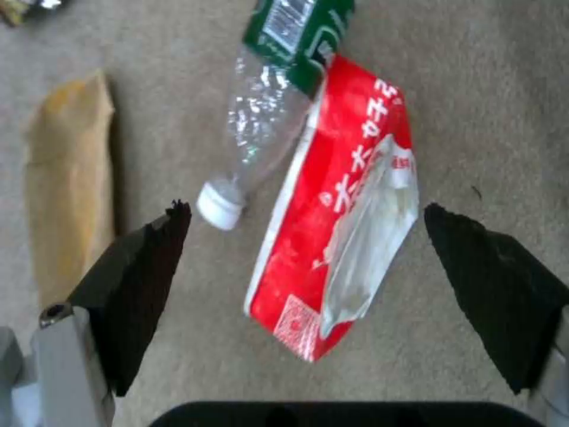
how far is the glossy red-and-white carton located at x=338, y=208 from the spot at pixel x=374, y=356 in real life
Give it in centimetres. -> ~9.1 centimetres.
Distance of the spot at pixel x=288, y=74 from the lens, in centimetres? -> ~18.6 centimetres.
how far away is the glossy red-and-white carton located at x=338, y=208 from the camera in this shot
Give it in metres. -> ~0.206 metres.
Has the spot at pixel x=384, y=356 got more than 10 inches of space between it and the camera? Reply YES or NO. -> NO.
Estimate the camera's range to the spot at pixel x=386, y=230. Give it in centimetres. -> ~21.1 centimetres.
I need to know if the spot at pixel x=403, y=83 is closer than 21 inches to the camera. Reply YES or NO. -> YES.
